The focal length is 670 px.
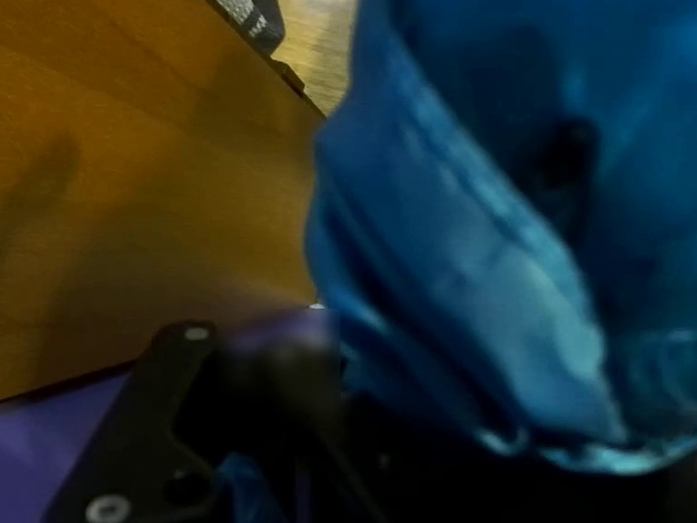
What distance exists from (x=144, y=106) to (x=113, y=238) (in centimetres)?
12.8

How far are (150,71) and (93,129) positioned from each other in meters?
0.092

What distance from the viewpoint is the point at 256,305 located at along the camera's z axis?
117.8 cm

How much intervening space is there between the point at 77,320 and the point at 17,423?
0.106 metres

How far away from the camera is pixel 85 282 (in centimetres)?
59.4

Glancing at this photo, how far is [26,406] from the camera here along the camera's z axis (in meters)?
0.567

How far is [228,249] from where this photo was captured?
95.1 centimetres

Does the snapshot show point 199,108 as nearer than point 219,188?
Yes

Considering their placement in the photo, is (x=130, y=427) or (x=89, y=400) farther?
(x=89, y=400)

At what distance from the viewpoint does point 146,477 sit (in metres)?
0.093

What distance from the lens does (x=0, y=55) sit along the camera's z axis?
402 millimetres

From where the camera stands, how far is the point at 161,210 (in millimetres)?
702

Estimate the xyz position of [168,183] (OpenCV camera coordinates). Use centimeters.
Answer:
(-19.2, -8.2, 69.7)

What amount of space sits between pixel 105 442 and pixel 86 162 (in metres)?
0.481

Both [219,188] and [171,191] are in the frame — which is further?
[219,188]

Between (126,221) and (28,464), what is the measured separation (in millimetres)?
245

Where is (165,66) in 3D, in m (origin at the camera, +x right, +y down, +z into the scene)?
(-0.171, -0.183, 0.610)

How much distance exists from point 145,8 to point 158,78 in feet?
0.236

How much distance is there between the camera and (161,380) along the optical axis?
117 millimetres

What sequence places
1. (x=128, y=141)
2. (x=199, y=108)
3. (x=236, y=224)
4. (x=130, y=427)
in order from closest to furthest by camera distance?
(x=130, y=427) < (x=128, y=141) < (x=199, y=108) < (x=236, y=224)

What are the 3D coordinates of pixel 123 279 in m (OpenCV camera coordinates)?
(-0.229, 0.019, 0.667)

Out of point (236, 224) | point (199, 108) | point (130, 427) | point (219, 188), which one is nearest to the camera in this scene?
point (130, 427)

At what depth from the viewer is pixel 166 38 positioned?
595mm
